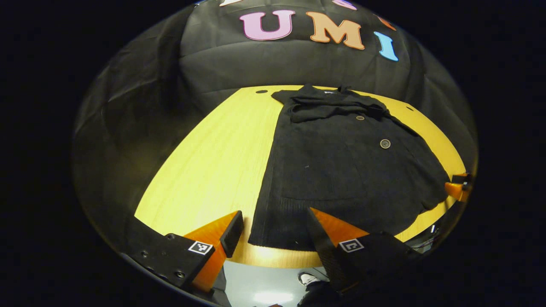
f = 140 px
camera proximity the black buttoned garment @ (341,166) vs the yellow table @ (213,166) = The black buttoned garment
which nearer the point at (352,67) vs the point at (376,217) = The point at (376,217)
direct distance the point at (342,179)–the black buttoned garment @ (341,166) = 1.0 inches
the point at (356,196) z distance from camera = 5.3 inches
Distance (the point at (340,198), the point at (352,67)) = 33.4 inches
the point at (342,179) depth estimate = 6.2 inches
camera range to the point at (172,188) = 6.7 inches
